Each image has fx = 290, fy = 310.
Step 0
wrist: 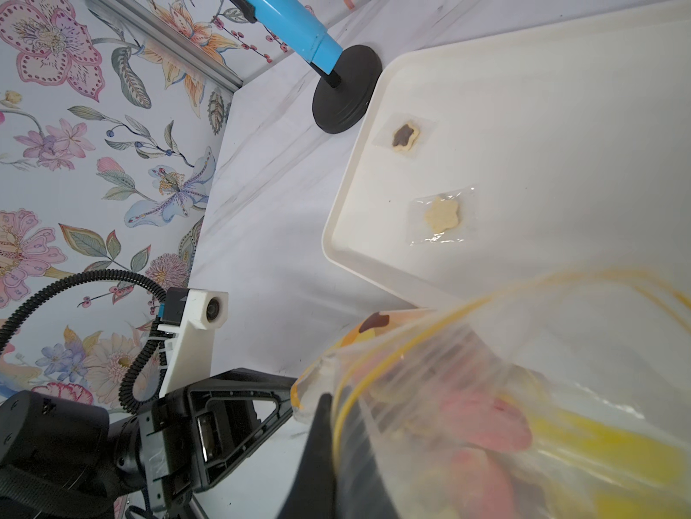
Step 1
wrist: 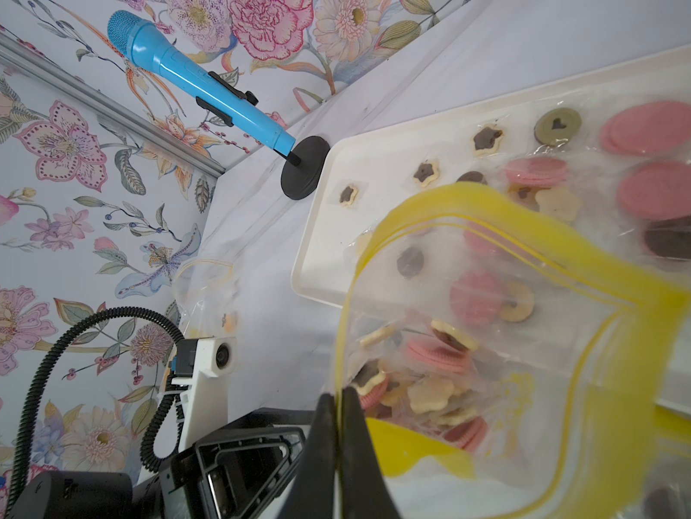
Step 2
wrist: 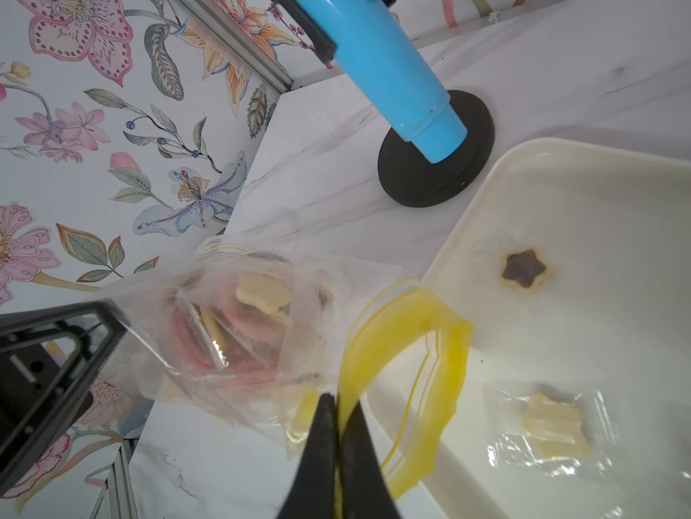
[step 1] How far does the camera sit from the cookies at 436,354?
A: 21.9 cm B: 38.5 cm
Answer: A
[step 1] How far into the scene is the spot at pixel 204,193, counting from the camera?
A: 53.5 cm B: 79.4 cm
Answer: B
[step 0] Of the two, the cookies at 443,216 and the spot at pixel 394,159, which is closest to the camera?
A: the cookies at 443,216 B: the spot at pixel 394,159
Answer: A
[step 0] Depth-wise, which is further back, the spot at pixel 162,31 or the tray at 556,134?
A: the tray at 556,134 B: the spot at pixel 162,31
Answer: B
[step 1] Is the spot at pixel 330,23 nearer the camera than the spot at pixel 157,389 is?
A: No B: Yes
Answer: B
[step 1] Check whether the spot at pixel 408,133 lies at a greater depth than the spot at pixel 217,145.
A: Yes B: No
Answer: B
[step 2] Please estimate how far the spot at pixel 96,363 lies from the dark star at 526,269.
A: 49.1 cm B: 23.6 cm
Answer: B
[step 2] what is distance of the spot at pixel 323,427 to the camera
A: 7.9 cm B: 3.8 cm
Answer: A
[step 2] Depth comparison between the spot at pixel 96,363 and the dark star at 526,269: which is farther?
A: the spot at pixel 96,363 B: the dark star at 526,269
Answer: B
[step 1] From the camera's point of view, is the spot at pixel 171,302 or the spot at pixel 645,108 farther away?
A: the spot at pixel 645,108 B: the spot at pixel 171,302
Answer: B
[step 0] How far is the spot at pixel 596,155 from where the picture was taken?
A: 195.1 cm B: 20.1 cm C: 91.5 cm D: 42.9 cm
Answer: B
